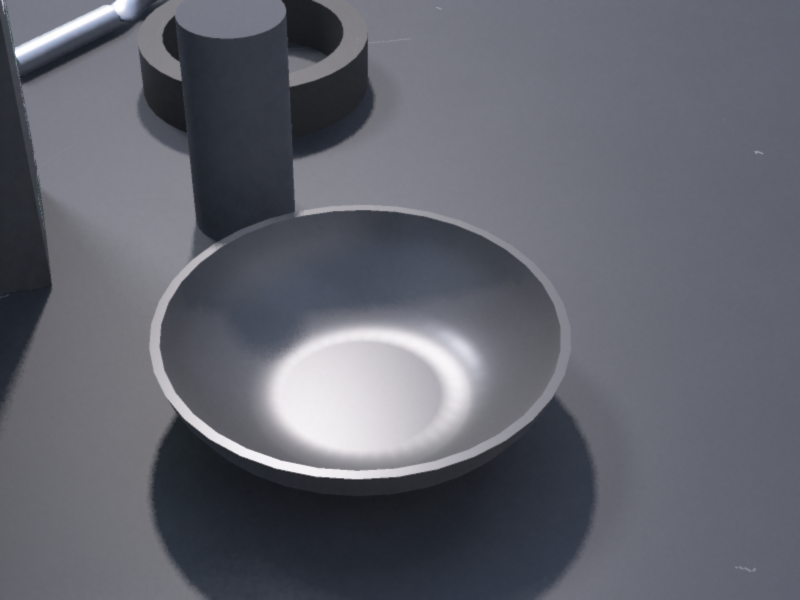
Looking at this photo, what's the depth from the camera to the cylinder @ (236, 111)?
approximately 18.1 inches
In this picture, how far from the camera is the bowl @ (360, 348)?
approximately 17.5 inches
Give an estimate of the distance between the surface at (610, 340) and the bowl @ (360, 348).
approximately 3.3 inches
